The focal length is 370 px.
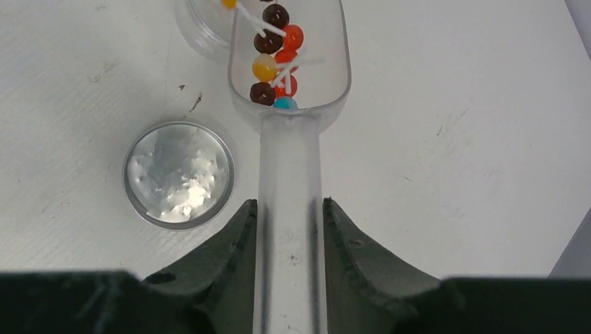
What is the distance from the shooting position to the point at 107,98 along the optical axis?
0.27 m

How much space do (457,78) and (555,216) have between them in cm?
25.7

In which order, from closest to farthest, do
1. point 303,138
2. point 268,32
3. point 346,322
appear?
1. point 346,322
2. point 303,138
3. point 268,32

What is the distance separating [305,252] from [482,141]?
1.254ft

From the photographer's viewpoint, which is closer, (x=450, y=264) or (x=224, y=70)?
(x=224, y=70)

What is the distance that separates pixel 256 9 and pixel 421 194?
28.2 centimetres

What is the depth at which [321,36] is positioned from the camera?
0.19 m

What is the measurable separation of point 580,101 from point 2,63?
65.1 cm

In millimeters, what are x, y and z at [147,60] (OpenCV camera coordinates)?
(-113, -81, 276)

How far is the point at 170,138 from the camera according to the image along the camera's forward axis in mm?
284

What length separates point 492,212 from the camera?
0.45 meters

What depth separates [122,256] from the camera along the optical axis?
0.28m

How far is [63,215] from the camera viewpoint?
0.26 m

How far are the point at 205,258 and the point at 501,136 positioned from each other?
0.45m

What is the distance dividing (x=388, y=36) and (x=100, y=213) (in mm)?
306

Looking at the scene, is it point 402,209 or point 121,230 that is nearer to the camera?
point 121,230

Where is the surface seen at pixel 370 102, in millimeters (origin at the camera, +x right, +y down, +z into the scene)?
(74, -64, 363)

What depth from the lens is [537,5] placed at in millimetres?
459

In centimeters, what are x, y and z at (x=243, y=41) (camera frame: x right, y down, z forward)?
(-2.6, -6.4, 18.5)

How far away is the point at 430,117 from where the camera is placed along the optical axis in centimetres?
39.6

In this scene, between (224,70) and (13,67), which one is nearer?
(13,67)

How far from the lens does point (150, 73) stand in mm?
278

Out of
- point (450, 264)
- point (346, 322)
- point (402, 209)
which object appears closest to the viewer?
point (346, 322)
